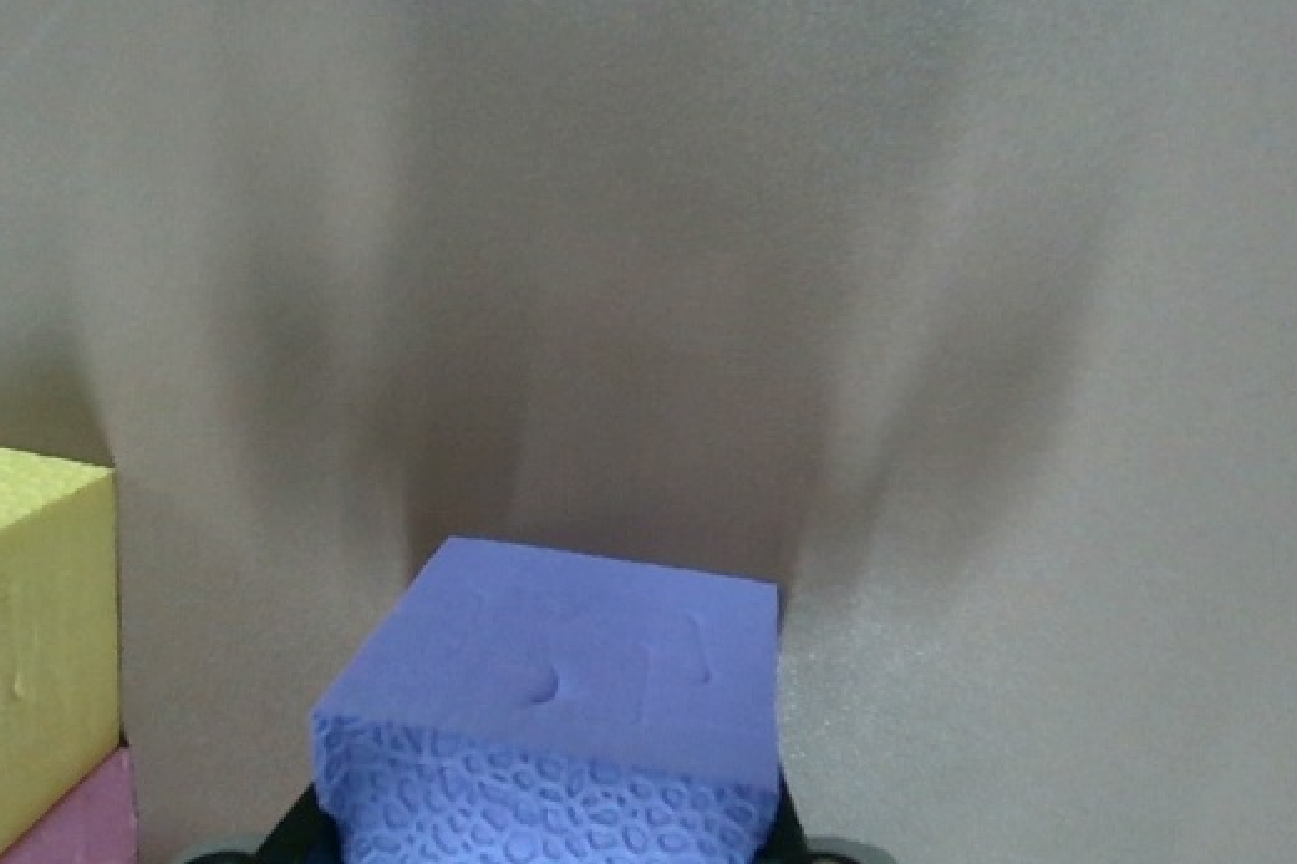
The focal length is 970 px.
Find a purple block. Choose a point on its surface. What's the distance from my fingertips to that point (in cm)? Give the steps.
Where the fingertips would meet: at (554, 821), depth ≈ 16.4 cm
Purple block: at (548, 743), depth ≈ 12.4 cm
Forward = object depth − fingertip depth = 12.4 − 16.4 = -4.0 cm
Right of the fingertips ≈ 0.2 cm
Down from the fingertips ≈ -2.5 cm
Distance = √(forward² + right² + down²) = √((-4.0)² + 0.2² + (-2.5)²) = 4.7 cm
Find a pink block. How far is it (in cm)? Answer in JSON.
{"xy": [85, 842], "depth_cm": 19.2}
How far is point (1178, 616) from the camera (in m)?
0.162
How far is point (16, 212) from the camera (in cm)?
17.1
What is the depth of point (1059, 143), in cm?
14.4
